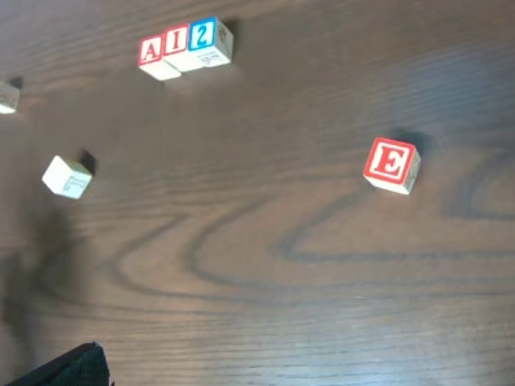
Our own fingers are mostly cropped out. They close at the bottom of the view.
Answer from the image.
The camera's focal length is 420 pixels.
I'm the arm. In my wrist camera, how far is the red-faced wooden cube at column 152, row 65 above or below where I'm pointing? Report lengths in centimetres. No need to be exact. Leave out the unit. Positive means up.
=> 4
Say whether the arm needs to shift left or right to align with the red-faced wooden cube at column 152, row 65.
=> left
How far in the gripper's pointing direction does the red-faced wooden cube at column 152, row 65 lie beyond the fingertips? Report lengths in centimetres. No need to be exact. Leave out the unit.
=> 36
